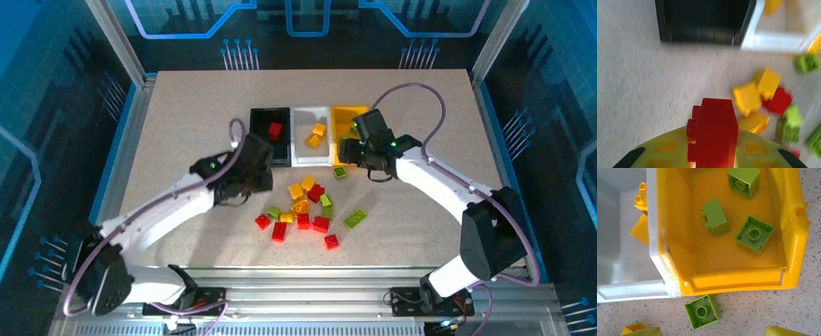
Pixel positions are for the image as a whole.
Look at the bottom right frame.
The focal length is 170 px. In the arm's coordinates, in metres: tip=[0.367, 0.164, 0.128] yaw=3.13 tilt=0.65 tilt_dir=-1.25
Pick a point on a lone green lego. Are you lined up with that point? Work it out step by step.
Lone green lego: at (702, 311)
Going straight down, the gripper lands at: (735, 315)
Error right in the picture ≈ -0.035 m
Error up in the picture ≈ 0.005 m
Picture right, in the arm's axes = (cos(yaw), sin(yaw)) = (cos(3.13), sin(3.13)) = (-1.000, 0.012)
Picture up, in the arm's axes = (-sin(yaw), cos(yaw)) = (-0.012, -1.000)
Move = error right × picture right + error up × picture up = -0.035 × (-1.000, 0.012) + 0.005 × (-0.012, -1.000) = (0.035, -0.005) m
New position = tip + move = (0.367, 0.164) + (0.035, -0.005) = (0.402, 0.159) m
Distance to move = √(0.035² + (-0.005)²) = 0.035 m
Lined up (within 0.02 m)? 0.035 ≥ 0.02, so no
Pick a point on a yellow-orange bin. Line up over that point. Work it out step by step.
Yellow-orange bin: at (793, 232)
Going straight down, the gripper lands at: (735, 315)
Error right in the picture ≈ 0.055 m
Error up in the picture ≈ 0.070 m
Picture right, in the arm's axes = (cos(yaw), sin(yaw)) = (cos(3.13), sin(3.13)) = (-1.000, 0.012)
Picture up, in the arm's axes = (-sin(yaw), cos(yaw)) = (-0.012, -1.000)
Move = error right × picture right + error up × picture up = 0.055 × (-1.000, 0.012) + 0.070 × (-0.012, -1.000) = (-0.056, -0.069) m
New position = tip + move = (0.367, 0.164) + (-0.056, -0.069) = (0.311, 0.095) m
Distance to move = √((-0.056)² + (-0.069)²) = 0.089 m
Lined up already (within 0.02 m)? 0.089 ≥ 0.02, so no
